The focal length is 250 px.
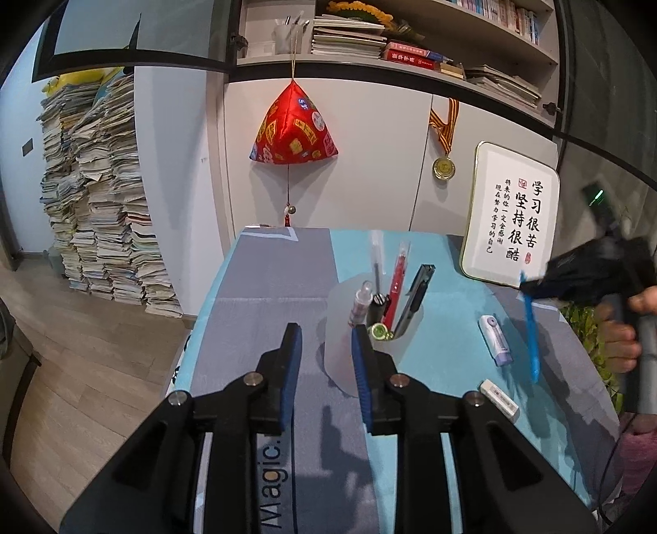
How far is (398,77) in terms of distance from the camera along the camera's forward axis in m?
0.474

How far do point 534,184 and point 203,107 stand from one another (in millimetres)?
700

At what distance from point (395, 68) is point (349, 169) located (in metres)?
0.299

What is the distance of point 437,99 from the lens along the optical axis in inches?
19.24

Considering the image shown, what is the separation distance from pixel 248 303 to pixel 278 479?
212 mm

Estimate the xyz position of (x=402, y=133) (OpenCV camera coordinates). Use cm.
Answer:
(18.1, -33.6, 54.7)

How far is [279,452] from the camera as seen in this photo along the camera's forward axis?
165 millimetres

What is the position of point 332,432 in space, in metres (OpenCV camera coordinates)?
(0.002, 0.143, 0.185)

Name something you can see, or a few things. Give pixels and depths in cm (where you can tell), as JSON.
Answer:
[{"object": "white eraser", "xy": [499, 400], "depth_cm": 19.2}, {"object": "red ornament", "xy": [293, 127], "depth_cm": 41.2}, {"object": "translucent pen cup", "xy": [348, 328]}, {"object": "framed calligraphy board", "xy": [513, 217], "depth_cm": 34.2}]

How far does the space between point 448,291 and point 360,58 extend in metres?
0.562

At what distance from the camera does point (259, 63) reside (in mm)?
447

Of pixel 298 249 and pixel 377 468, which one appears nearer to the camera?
pixel 377 468

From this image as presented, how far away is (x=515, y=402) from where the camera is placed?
195mm

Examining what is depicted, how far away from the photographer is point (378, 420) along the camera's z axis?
65 millimetres

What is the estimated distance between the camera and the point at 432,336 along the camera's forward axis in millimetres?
280

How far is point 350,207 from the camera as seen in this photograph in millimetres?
668

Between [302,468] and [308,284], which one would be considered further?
[308,284]

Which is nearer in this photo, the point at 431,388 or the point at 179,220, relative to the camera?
the point at 431,388
